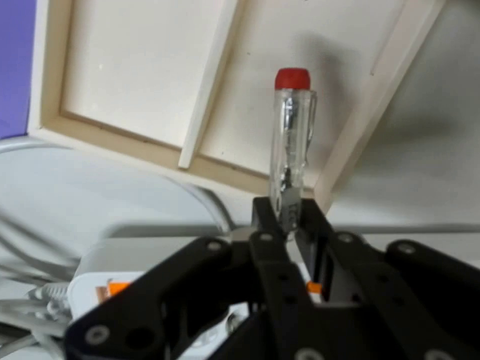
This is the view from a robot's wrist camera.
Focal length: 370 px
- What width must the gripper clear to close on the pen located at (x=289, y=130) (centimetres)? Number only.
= 1.5
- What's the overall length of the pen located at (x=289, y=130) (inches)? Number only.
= 2.8
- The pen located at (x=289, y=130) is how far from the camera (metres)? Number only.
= 0.156
